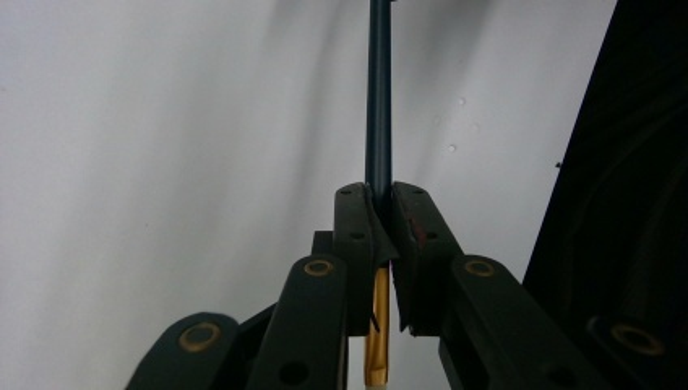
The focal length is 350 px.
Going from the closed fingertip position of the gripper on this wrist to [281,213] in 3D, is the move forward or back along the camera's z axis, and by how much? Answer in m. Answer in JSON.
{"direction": "forward", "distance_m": 0.052}

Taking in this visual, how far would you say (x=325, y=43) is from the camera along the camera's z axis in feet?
0.53

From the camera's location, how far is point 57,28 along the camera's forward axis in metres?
0.15

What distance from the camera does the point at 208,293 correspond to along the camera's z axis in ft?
0.55

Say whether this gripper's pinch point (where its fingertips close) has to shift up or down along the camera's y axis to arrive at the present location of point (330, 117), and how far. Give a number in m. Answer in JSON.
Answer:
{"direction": "up", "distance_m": 0.043}

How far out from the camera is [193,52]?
0.515ft

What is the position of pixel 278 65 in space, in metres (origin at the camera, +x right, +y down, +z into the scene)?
(-0.030, -0.059, 0.160)

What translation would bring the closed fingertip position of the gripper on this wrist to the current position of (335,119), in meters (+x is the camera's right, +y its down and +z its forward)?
(-0.014, -0.043, 0.050)

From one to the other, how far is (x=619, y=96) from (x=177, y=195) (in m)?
0.22

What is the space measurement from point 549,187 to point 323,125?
115 mm

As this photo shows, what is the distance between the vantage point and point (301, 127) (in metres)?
0.16

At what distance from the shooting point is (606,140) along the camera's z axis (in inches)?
7.04

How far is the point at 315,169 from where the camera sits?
16.5 centimetres

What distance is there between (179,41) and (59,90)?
57 millimetres

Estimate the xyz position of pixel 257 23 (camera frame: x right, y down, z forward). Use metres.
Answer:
(-0.039, -0.077, 0.158)

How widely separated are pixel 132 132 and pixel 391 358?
0.16 metres

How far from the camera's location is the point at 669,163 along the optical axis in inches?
7.17

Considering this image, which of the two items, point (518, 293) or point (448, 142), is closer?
point (518, 293)

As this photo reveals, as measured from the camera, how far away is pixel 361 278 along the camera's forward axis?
7.7cm

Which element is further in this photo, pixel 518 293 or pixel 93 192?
pixel 93 192

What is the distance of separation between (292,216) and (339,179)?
2.8 centimetres

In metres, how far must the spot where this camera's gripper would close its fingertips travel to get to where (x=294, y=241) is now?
0.07

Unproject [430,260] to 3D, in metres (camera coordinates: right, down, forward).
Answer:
(0.018, 0.014, 0.076)

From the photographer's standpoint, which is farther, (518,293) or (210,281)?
(210,281)
